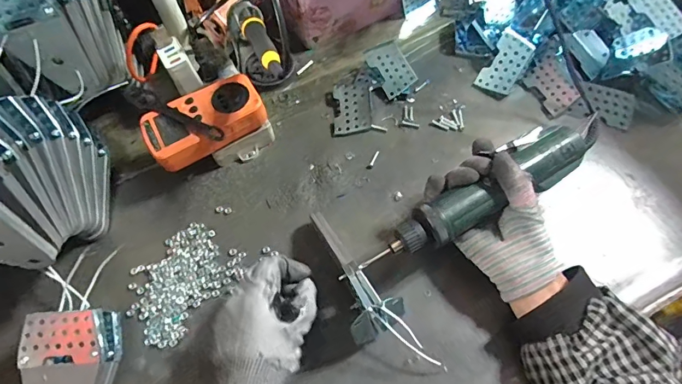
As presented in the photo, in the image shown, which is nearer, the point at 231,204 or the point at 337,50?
the point at 231,204

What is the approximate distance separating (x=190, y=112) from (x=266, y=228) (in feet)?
0.491

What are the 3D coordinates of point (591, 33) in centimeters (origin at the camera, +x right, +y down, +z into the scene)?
(33.1, -21.0, 55.6)

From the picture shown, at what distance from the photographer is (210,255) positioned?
44.9 centimetres

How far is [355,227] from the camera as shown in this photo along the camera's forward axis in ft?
1.508

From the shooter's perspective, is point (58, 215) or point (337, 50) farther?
point (337, 50)

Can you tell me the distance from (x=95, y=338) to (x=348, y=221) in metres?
0.260

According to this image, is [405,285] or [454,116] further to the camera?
[454,116]

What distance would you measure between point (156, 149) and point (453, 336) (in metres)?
0.353

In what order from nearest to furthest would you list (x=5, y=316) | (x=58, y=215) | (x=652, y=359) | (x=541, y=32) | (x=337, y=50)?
(x=652, y=359) → (x=58, y=215) → (x=5, y=316) → (x=541, y=32) → (x=337, y=50)

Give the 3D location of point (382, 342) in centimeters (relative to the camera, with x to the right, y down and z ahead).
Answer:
(4.0, 14.5, 40.5)

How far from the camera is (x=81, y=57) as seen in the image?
0.428m

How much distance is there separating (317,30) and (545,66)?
0.302 meters

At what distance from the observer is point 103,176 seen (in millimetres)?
481

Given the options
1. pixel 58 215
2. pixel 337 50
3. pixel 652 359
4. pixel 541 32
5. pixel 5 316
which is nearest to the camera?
pixel 652 359

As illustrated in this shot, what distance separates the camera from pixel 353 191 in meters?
0.479

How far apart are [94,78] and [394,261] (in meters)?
0.372

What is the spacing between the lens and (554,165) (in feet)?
1.344

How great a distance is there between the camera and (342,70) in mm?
575

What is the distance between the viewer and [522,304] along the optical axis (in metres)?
0.382

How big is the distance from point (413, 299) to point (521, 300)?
0.099 meters

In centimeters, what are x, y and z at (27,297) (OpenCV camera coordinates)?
(-32.2, 10.9, 43.3)

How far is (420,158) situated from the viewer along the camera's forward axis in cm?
49.4
